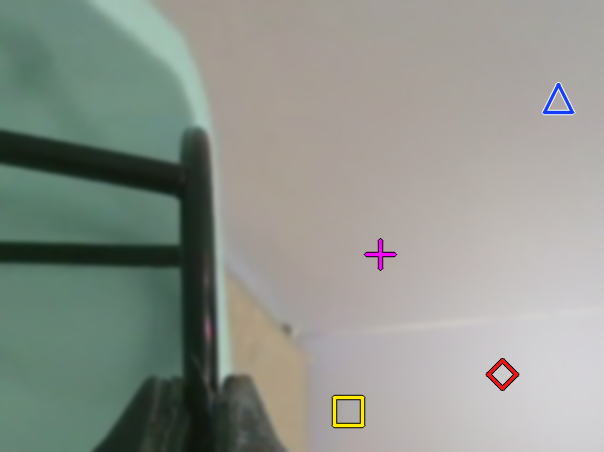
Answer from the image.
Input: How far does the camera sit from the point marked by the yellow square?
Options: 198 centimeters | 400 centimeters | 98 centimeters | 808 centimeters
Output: 98 centimeters
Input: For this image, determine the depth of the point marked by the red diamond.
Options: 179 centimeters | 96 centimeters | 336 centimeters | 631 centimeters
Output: 96 centimeters
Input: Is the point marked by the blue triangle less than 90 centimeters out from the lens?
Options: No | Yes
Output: Yes
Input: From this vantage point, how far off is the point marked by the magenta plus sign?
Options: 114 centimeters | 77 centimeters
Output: 77 centimeters
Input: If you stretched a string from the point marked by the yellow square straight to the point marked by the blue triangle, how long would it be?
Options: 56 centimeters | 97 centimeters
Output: 56 centimeters
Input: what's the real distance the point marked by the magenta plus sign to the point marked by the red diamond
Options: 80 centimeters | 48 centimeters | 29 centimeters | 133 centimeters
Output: 29 centimeters
